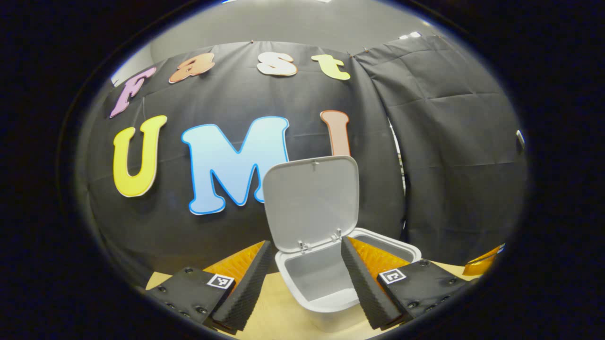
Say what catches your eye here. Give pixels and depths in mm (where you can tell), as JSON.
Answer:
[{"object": "raised lid", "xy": [311, 200], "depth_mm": 286}, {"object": "open garbage bin", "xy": [331, 288]}]

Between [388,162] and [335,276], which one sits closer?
[335,276]

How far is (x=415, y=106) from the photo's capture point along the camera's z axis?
618mm

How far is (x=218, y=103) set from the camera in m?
0.482

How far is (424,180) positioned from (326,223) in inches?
27.29

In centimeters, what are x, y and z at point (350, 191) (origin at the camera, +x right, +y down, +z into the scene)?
(10.3, 4.3, 31.3)

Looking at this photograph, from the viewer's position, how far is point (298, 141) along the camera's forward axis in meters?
0.606

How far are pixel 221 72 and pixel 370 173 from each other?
38.22 inches

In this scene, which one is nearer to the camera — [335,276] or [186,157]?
[335,276]

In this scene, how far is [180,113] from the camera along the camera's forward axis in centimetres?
41.0

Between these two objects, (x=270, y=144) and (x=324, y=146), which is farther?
(x=324, y=146)

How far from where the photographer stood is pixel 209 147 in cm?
44.5

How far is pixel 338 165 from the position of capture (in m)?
0.298

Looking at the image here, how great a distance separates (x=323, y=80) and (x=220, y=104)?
0.572 meters

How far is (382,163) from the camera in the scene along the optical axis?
0.763m

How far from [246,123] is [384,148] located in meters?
0.728

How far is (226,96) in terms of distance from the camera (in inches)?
19.53

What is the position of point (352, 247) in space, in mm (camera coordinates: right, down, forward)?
(44, 74, 113)
